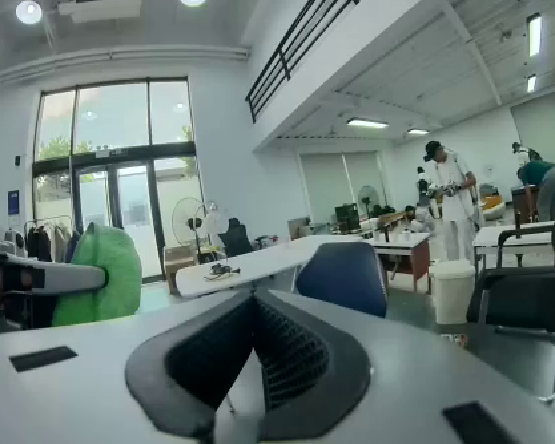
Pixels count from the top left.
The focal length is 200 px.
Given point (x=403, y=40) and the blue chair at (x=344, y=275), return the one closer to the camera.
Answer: blue chair at (x=344, y=275)
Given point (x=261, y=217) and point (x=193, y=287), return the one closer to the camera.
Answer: point (x=193, y=287)
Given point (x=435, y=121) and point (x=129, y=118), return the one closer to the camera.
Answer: point (x=129, y=118)
